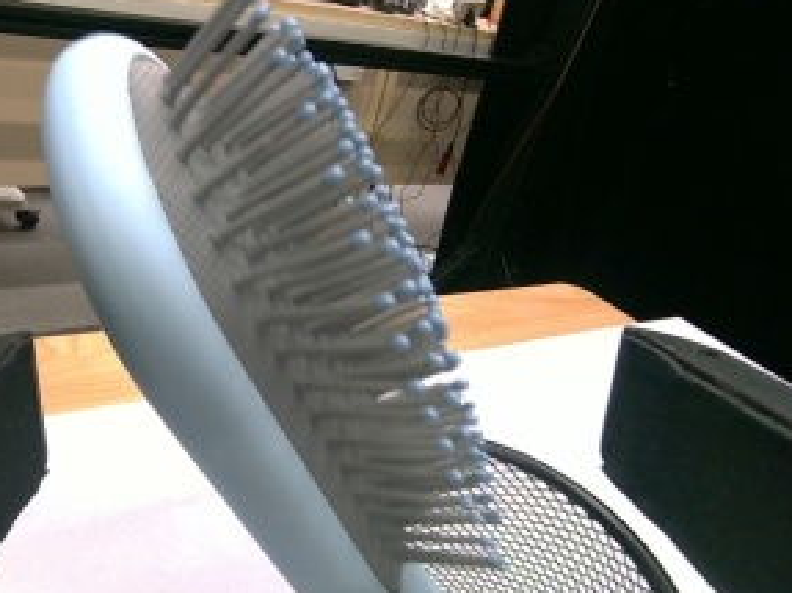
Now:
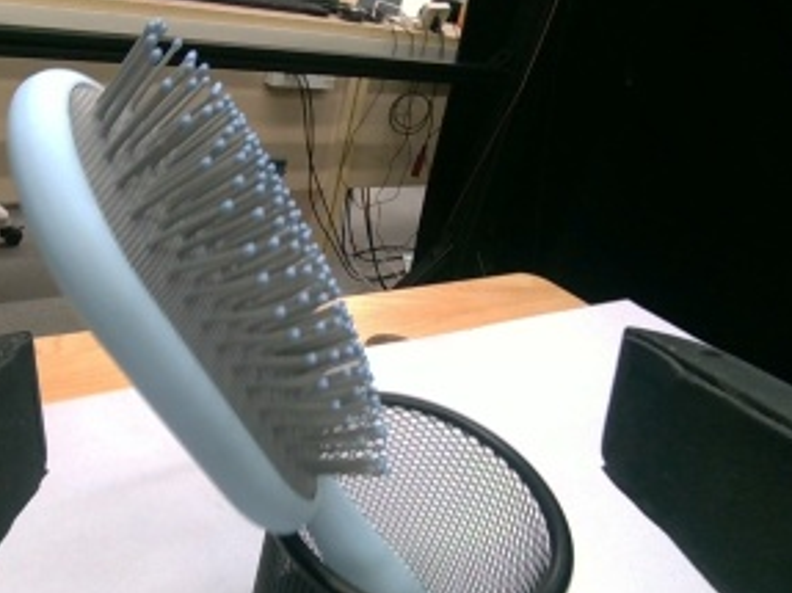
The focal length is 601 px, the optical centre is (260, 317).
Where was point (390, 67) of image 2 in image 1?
[422, 60]
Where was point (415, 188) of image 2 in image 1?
[440, 187]
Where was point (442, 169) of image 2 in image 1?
[471, 168]
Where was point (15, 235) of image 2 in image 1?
[31, 219]
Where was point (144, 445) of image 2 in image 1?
[169, 463]
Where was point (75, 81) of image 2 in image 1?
[134, 50]
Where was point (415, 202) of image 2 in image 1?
[439, 201]
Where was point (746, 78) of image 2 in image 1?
out of view
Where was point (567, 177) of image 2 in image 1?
[599, 181]
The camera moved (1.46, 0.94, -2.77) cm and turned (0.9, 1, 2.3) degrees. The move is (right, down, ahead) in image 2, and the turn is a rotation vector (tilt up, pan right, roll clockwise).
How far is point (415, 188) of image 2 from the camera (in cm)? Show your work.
Same point in image 1: (440, 187)
Lens distortion: small
Without the rotation = (440, 187) rotated by (-0.9, -1, -2.3) degrees = (423, 191)
Shift in x = 423 - 415 = 8 px, too small to triangulate
Depth by eye ~ 182.6 cm
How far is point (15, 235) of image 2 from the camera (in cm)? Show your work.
Same point in image 1: (31, 219)
Lens distortion: small
Without the rotation = (31, 219) rotated by (-0.9, -1, -2.3) degrees = (16, 238)
Shift in y = 238 - 235 = 3 px, too small to triangulate
Depth by eye ~ 179.1 cm
